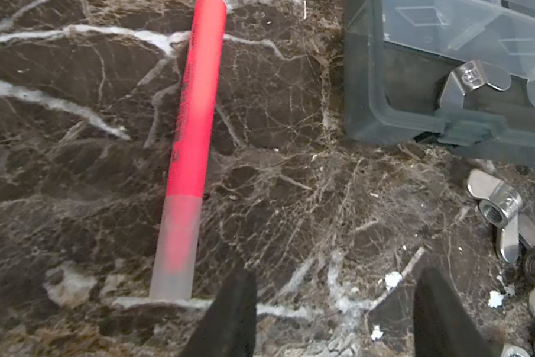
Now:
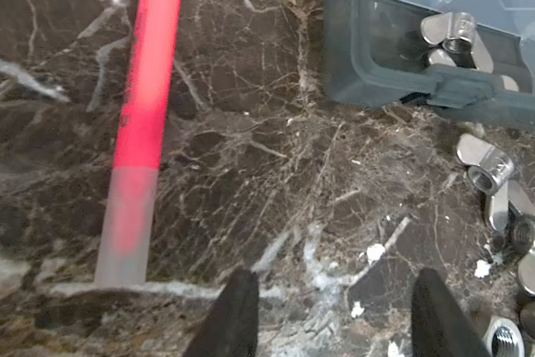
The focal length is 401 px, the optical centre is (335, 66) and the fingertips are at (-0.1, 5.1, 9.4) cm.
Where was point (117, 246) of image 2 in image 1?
[167, 265]
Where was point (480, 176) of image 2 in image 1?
[490, 209]
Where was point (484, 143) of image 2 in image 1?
[493, 178]
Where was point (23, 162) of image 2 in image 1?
[92, 191]
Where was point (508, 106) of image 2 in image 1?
[515, 144]
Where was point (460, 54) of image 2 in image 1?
[467, 96]
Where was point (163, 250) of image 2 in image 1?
[205, 270]
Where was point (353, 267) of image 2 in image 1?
[372, 292]
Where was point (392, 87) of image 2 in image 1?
[405, 127]
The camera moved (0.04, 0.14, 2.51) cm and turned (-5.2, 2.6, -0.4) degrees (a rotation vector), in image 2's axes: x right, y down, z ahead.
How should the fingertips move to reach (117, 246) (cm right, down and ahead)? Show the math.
Match in image 1: (167, 265)
Lens distortion: small
With the camera's turn undone = (167, 265) rotated by (5.2, -2.6, 0.4) degrees = (151, 224)
Parallax in x = 151 - 117 = 34 px
Pixels from centre = 151 - 335 = -184 px
Depth = (focal length * move right - pixels from centre * move ahead) / parallax = (401 * 0.04 - (-184) * 2.51) / 34 = (16.04 - (-461.84)) / 34 = 477.88 / 34 = 14.1 cm
Right of the camera: about -7.7 cm
Down from the camera: about 5.9 cm
Offset = (right, down, depth) - fingertips = (-7.7, 5.9, 14.1) - (-0.1, 5.1, 9.4) = (-7.6, 0.8, 4.7) cm
Between the fingers? no
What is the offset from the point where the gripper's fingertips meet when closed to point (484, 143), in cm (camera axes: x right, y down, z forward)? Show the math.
Match in image 1: (493, 178)
Lens distortion: small
With the camera's turn undone = (493, 178) rotated by (5.2, -2.6, 0.4) degrees = (469, 139)
Parallax in x = 469 - 484 = -15 px
Pixels from centre = 469 - 335 = 134 px
Depth = (focal length * move right - pixels from centre * move ahead) / parallax = (401 * 0.04 - 134 * 2.51) / (-15) = (16.04 - 336.34) / (-15) = -320.3 / (-15) = 21.4 cm
Right of the camera: about 8.0 cm
Down from the camera: about 3.8 cm
Offset = (right, down, depth) - fingertips = (8.0, 3.8, 21.4) - (-0.1, 5.1, 9.4) = (8.1, -1.3, 12.0) cm
Between the fingers? no
